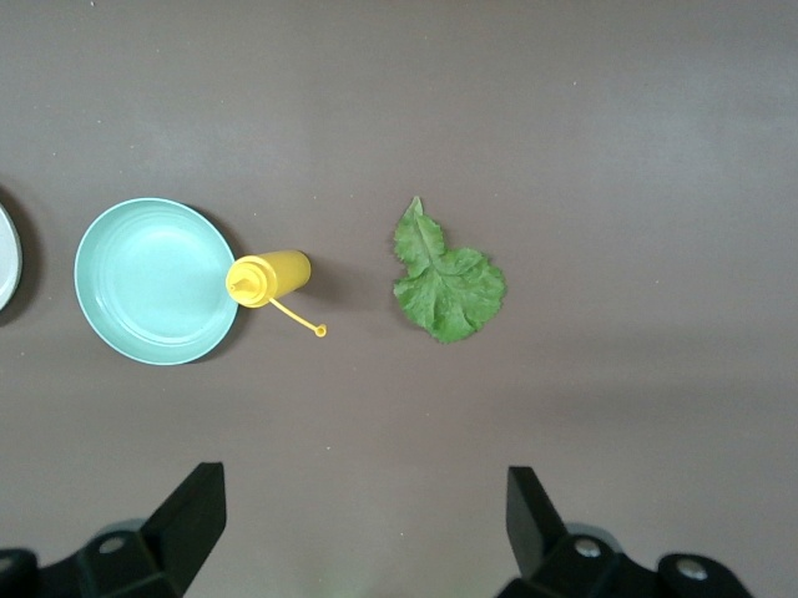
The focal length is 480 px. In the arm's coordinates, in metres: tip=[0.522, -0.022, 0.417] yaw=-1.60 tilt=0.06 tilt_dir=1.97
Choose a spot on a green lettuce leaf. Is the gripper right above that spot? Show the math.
Green lettuce leaf: at (447, 280)
Spot straight below the gripper: (408, 303)
Error right in the picture ≈ 0.045 m
Error up in the picture ≈ 0.025 m
Picture right, in the arm's axes = (cos(yaw), sin(yaw)) = (cos(-1.60), sin(-1.60)) = (-0.029, -1.000)
Picture up, in the arm's axes = (-sin(yaw), cos(yaw)) = (1.000, -0.029)
Move = error right × picture right + error up × picture up = 0.045 × (-0.029, -1.000) + 0.025 × (1.000, -0.029) = (0.024, -0.046) m
New position = tip + move = (0.522, -0.022) + (0.024, -0.046) = (0.546, -0.068) m
Distance to move = √(0.024² + (-0.046)²) = 0.052 m
Lined up (within 0.02 m)? 0.052 ≥ 0.02, so no
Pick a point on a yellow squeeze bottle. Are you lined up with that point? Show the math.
Yellow squeeze bottle: at (268, 277)
Spot straight below the gripper: (408, 303)
Error right in the picture ≈ -0.120 m
Error up in the picture ≈ 0.045 m
Picture right, in the arm's axes = (cos(yaw), sin(yaw)) = (cos(-1.60), sin(-1.60)) = (-0.029, -1.000)
Picture up, in the arm's axes = (-sin(yaw), cos(yaw)) = (1.000, -0.029)
Move = error right × picture right + error up × picture up = -0.120 × (-0.029, -1.000) + 0.045 × (1.000, -0.029) = (0.048, 0.119) m
New position = tip + move = (0.522, -0.022) + (0.048, 0.119) = (0.570, 0.097) m
Distance to move = √(0.048² + 0.119²) = 0.128 m
Lined up (within 0.02 m)? 0.128 ≥ 0.02, so no
